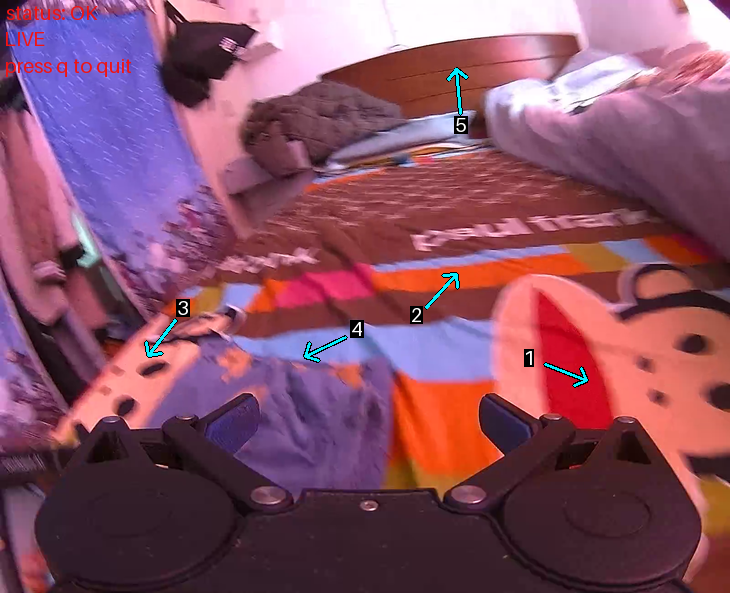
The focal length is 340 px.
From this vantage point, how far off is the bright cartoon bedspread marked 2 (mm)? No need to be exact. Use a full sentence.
In camera coordinates, the bright cartoon bedspread marked 2 has a depth of 415 millimetres.
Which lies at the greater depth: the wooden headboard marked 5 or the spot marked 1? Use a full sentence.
Of the wooden headboard marked 5 and the spot marked 1, the one farther from the camera is the wooden headboard marked 5.
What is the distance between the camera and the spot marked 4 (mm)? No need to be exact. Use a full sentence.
The z-distance from the camera to the spot marked 4 is 347 millimetres.
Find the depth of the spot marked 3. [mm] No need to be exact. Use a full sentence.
As far as I can tell, the spot marked 3 is 402 millimetres from the camera.
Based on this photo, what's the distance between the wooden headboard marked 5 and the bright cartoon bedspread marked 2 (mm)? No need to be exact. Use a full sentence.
Measured point to point, the wooden headboard marked 5 and the bright cartoon bedspread marked 2 are 1581 millimetres apart.
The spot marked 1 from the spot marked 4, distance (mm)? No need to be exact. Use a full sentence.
The distance from the spot marked 1 to the spot marked 4 is 265 millimetres.
